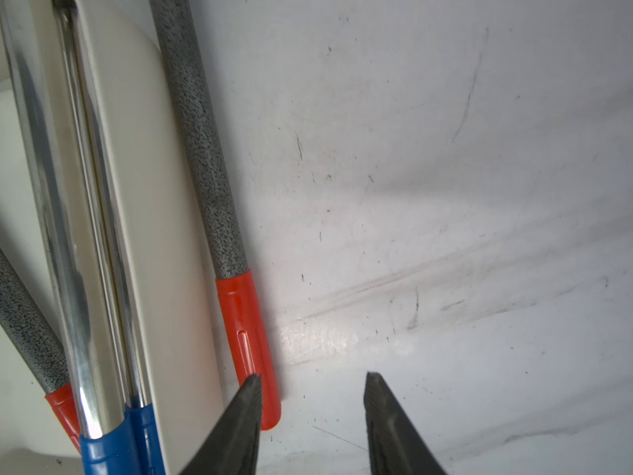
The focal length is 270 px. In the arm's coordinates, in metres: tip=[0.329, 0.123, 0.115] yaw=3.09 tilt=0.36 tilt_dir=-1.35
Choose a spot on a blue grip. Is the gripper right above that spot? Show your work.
Blue grip: at (117, 447)
Going straight down, the gripper lands at: (330, 296)
Offset right in the picture: about -0.122 m
Offset up in the picture: about -0.072 m
Picture right, in the arm's axes = (cos(yaw), sin(yaw)) = (cos(3.09), sin(3.09)) = (-0.999, 0.052)
Picture up, in the arm's axes = (-sin(yaw), cos(yaw)) = (-0.052, -0.999)
Move = offset right * picture right + offset up * picture up = -0.122 * (-0.999, 0.052) + (-0.072) * (-0.052, -0.999) = (0.126, 0.066) m
Target = tip + move = (0.329, 0.123) + (0.126, 0.066) = (0.455, 0.189) m
Distance to move = sqrt(0.126^2 + 0.066^2) = 0.142 m
Lined up (within 0.02 m)? 0.142 >= 0.02, so no
